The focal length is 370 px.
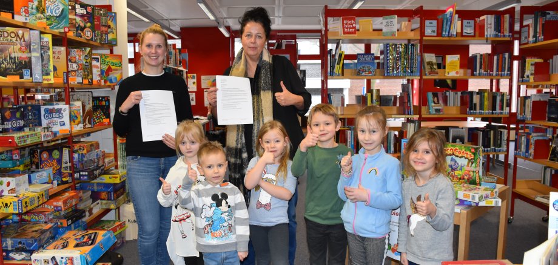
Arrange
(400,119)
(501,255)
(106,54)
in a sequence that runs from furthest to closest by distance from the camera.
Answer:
(400,119), (106,54), (501,255)

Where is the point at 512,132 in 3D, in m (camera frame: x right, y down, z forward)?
(6.06, 0.01, 9.48)

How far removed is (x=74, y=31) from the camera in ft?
10.3

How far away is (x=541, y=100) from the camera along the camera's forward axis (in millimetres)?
4297

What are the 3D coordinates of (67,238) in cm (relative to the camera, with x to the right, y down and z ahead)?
(-159, 79, 274)

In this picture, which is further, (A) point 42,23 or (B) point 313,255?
(A) point 42,23

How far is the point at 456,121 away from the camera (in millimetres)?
5883

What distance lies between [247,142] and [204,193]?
46 cm

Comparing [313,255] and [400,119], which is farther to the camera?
[400,119]

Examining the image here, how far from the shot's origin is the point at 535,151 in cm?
426

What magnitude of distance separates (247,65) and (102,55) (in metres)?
1.91

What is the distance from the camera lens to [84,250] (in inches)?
99.7

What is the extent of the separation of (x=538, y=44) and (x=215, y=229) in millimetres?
4152

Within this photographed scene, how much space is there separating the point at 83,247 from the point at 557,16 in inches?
209

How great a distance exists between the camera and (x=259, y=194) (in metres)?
2.06

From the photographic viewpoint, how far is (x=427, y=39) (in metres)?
4.64

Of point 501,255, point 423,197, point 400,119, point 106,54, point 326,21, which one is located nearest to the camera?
point 423,197

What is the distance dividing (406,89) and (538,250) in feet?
13.1

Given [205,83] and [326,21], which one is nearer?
[326,21]

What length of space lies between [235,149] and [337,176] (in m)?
0.66

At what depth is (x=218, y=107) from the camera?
7.12 ft

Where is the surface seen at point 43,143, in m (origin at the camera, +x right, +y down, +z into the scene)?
(-2.08, 0.10, 3.24)

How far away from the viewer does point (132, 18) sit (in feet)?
32.0
